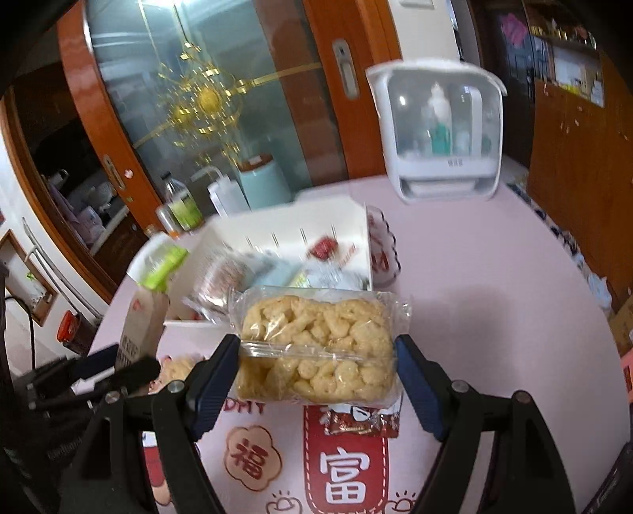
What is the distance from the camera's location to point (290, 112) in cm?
51.9

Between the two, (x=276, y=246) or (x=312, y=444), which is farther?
(x=276, y=246)

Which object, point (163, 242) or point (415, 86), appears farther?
point (163, 242)

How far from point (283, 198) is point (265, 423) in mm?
493

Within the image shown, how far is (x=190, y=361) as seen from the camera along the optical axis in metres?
0.32

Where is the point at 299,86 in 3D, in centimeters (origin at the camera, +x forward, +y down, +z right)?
(46.6, -45.7, -4.3)

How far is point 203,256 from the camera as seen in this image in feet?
1.42

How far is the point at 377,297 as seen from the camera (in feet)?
0.47

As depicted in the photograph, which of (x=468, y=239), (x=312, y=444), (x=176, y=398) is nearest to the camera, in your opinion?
(x=176, y=398)

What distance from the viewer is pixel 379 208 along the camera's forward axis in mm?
500

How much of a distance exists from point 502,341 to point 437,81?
1.528ft

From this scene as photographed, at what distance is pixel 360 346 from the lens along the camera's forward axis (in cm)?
11.2

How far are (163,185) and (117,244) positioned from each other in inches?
38.51

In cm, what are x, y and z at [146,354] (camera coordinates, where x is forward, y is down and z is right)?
(13.1, 5.7, -11.9)

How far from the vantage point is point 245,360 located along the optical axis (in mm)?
116

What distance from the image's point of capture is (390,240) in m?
0.42

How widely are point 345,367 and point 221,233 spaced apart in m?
0.45
